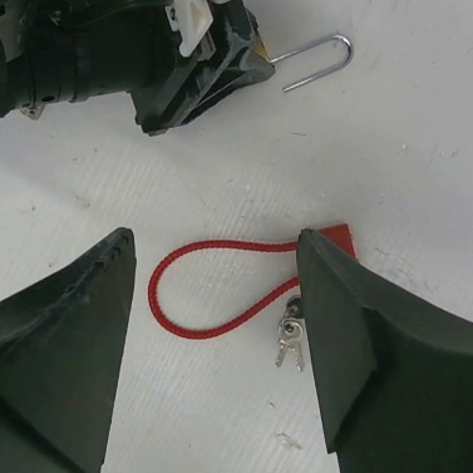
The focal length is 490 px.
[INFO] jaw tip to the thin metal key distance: 0.19 meters
